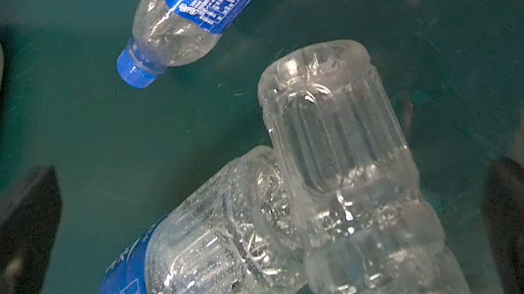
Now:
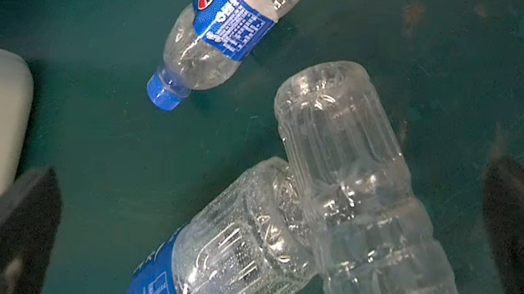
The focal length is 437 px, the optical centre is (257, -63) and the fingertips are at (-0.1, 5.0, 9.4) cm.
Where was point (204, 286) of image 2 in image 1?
out of view
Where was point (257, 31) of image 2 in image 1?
[239, 1]
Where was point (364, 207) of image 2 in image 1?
[364, 221]
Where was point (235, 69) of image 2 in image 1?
[215, 42]
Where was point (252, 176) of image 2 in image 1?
[233, 174]
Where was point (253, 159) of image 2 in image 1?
[238, 147]
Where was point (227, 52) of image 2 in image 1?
[204, 25]
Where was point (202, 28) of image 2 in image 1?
out of view
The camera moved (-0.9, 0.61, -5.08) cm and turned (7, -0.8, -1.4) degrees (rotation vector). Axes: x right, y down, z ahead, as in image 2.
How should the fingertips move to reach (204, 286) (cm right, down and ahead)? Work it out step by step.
In image 1: out of view, so can't triangulate
Estimated depth ~ 24.0 cm
Right of the camera ~ -3.0 cm
Down from the camera ~ 18.1 cm
Offset = (right, down, depth) - fingertips = (-3.0, 18.1, 24.0) - (-0.1, 5.0, 9.4) = (-2.9, 13.1, 14.6) cm
Between the fingers? no
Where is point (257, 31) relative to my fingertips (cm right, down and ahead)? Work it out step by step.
In image 1: (239, 1)
Lens distortion: small, but non-square pixels can throw off triangulation
Estimated depth ~ 31.8 cm
Right of the camera ~ 0.0 cm
Down from the camera ~ 6.5 cm
Offset = (right, down, depth) - fingertips = (0.0, 6.5, 31.8) - (-0.1, 5.0, 9.4) = (0.1, 1.5, 22.4) cm
Between the fingers? no
